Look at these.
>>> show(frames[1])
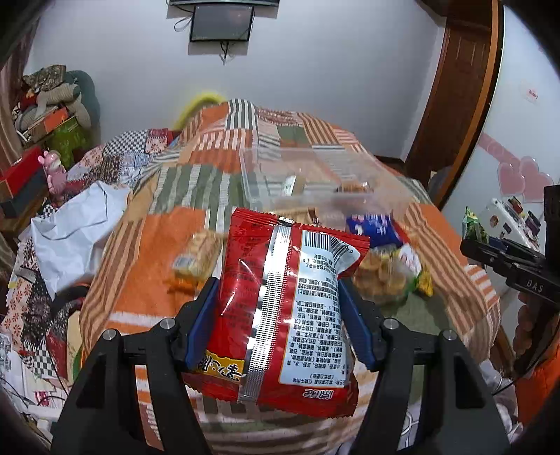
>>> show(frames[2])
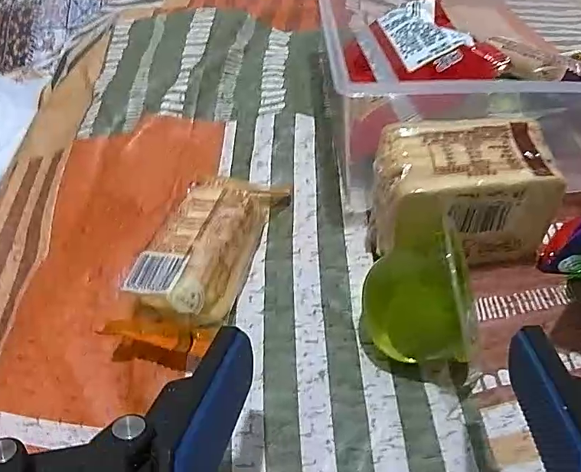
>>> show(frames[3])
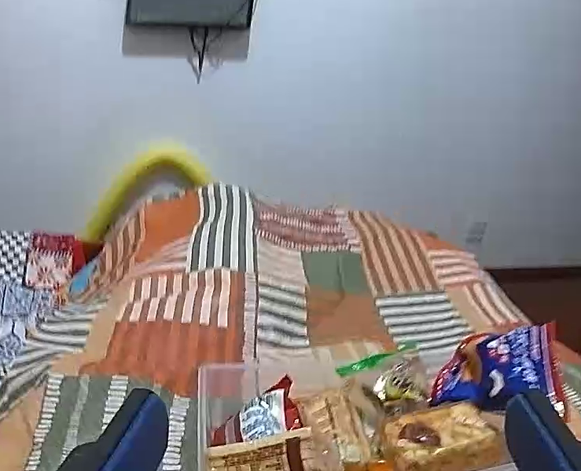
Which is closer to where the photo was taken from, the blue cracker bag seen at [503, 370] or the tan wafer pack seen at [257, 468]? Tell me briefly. It looks like the tan wafer pack is nearer.
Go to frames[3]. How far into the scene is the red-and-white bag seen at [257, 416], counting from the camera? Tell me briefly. About 34.4 centimetres.
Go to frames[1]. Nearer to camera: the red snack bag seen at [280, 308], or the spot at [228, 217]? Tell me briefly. It's the red snack bag seen at [280, 308].
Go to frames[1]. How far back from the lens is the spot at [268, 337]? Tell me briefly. Its depth is about 8.4 centimetres.
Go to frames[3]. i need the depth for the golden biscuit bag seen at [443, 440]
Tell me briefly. It's 28.4 centimetres away.
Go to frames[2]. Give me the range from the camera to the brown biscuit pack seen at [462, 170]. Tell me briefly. The camera is 16.5 centimetres from the brown biscuit pack seen at [462, 170].
